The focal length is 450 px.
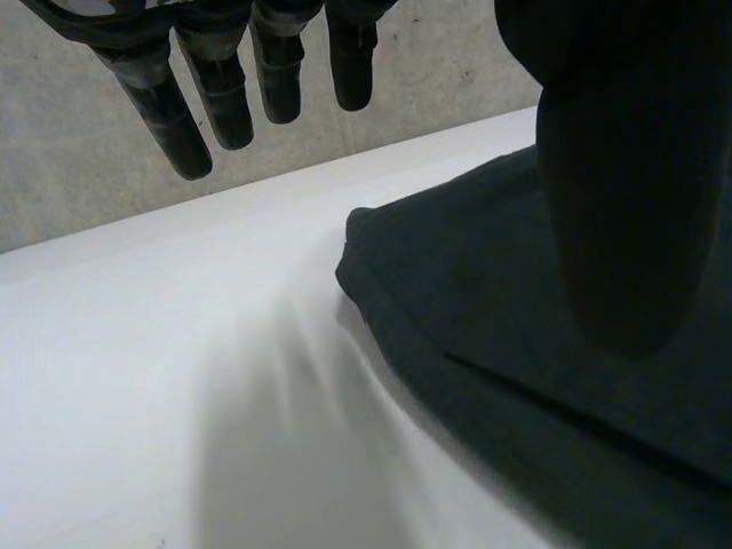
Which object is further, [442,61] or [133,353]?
[442,61]

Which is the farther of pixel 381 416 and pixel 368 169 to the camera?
pixel 368 169

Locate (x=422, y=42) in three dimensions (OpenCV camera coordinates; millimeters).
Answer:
(85, -360, 681)

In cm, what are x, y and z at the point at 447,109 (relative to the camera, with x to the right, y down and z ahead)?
(13.3, -27.8, 73.7)

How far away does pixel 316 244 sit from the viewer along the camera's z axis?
1.389 ft

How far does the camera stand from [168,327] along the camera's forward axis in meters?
0.33

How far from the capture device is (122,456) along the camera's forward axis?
22.0cm

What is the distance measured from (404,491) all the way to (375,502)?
0.040 feet

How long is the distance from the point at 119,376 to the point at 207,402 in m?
0.08

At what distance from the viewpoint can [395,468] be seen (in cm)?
19.1

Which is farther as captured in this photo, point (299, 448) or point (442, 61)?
point (442, 61)

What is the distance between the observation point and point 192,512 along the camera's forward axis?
0.607 ft

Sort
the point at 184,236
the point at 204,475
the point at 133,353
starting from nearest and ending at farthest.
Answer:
the point at 204,475, the point at 133,353, the point at 184,236

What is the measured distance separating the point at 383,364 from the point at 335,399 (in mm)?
35

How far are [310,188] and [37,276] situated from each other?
334 mm

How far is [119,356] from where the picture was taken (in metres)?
0.30

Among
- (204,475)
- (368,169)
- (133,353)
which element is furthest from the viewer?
(368,169)

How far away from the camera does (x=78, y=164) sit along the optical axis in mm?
607

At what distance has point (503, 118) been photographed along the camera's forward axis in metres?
0.73

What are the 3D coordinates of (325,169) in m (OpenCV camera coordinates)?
(-0.062, -0.161, 0.667)

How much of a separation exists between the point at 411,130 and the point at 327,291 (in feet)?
1.57

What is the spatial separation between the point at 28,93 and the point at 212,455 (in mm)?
589

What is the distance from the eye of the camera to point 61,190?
2.013ft
